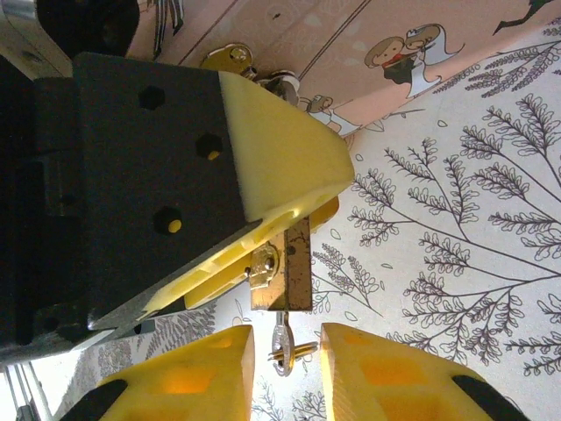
Which has the lower depth value, the spot at pixel <51, 14> or the spot at pixel <113, 117>? Reply in plain English. -> The nearer one is the spot at pixel <113, 117>.
Which has the lower depth value, the spot at pixel <519, 188> or the spot at pixel <138, 88>? Reply in plain English. -> The nearer one is the spot at pixel <138, 88>.
Which has the lower depth value, the spot at pixel <252, 83> or the spot at pixel <500, 316>? Reply in plain English. -> The nearer one is the spot at pixel <252, 83>.
Tell me the distance between the spot at pixel <113, 117> and the spot at pixel <500, 316>. Reply in plain English. -> Roughly 0.125 meters in a straight line.
Depth estimate for the spot at pixel <79, 31>, please. Reply in plain English. -> It's about 0.108 meters away.
How far apart, point to point, are the spot at pixel <51, 14> and the spot at pixel <519, 188>? Reply in plain English. -> 0.154 meters
